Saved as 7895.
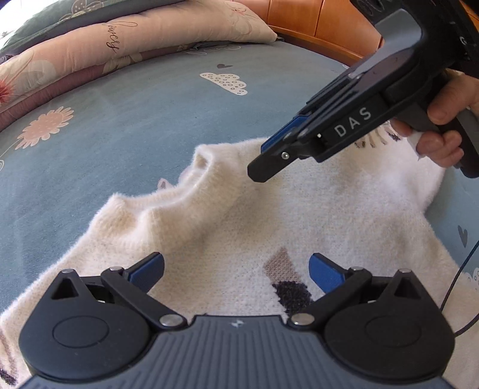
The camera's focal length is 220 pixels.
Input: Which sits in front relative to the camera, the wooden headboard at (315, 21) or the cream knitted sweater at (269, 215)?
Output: cream knitted sweater
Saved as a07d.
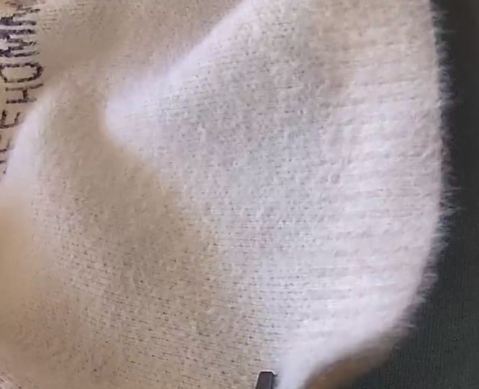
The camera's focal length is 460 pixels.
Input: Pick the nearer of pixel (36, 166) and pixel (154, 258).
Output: pixel (154, 258)
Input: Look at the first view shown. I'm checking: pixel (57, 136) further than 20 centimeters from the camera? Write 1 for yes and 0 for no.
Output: 1
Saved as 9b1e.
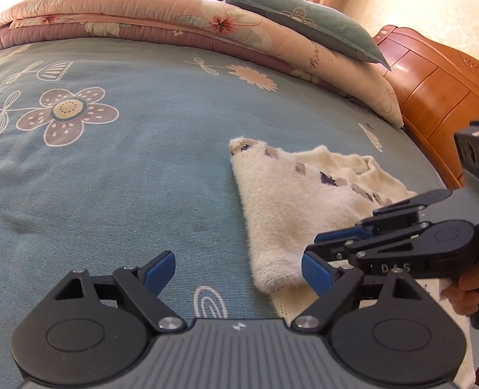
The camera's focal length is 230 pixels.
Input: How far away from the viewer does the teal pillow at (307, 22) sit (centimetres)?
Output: 65.9
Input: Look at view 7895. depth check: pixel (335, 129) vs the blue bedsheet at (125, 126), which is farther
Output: blue bedsheet at (125, 126)
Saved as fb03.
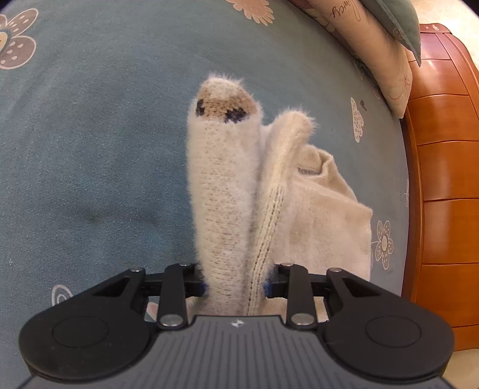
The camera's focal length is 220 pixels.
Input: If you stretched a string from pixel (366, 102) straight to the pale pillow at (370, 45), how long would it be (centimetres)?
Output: 20.1
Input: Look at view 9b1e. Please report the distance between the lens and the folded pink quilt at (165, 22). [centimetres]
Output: 54.7
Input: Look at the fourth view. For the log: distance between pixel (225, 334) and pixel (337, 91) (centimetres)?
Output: 54.7
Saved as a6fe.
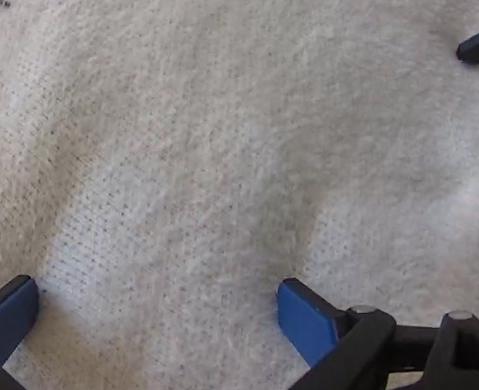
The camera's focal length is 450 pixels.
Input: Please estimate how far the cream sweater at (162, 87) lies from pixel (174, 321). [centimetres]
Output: 8.9
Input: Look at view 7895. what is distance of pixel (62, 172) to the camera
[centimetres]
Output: 23.2
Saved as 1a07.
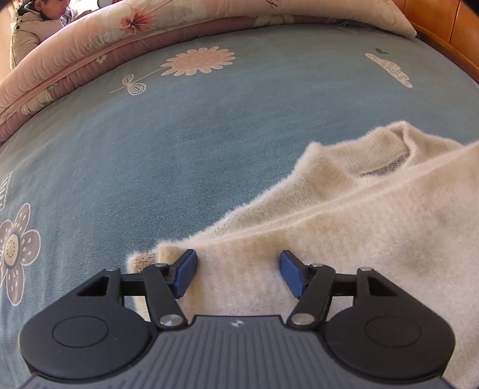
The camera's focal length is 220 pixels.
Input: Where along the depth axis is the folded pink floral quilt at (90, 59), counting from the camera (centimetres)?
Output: 39.9
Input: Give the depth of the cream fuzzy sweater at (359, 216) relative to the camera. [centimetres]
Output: 14.7
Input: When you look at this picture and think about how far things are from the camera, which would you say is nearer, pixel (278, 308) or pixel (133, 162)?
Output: pixel (278, 308)
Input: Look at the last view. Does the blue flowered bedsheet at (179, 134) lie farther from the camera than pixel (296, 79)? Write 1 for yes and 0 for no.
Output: 0
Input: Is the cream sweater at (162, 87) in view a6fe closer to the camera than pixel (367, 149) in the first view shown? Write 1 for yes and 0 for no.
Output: 1
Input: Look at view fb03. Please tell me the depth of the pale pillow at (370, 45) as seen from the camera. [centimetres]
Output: 46.9
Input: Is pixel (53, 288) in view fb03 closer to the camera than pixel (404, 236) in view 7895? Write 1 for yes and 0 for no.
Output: 1
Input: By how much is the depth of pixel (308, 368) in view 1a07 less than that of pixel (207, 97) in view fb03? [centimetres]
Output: 5.3
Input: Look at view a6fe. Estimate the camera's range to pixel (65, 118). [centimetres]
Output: 15.8
